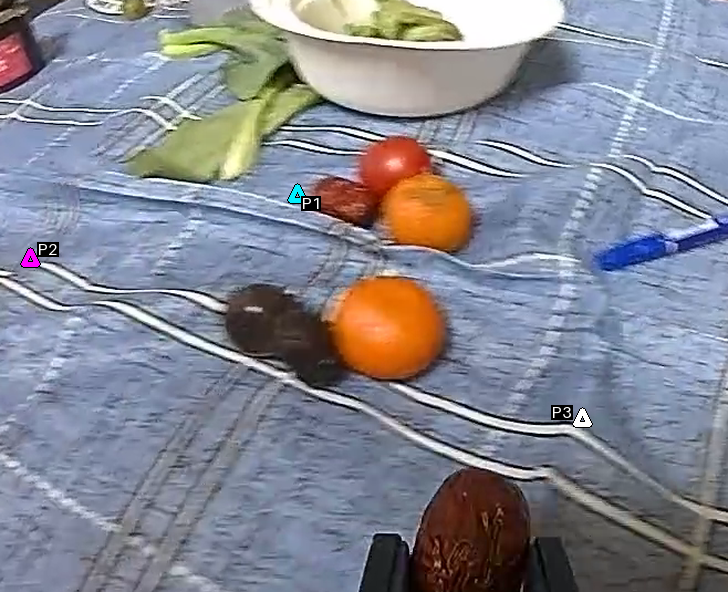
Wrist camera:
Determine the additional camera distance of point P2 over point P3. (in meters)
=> ~0.101 meters
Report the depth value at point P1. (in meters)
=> ~0.285 meters
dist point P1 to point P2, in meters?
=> ~0.129 meters
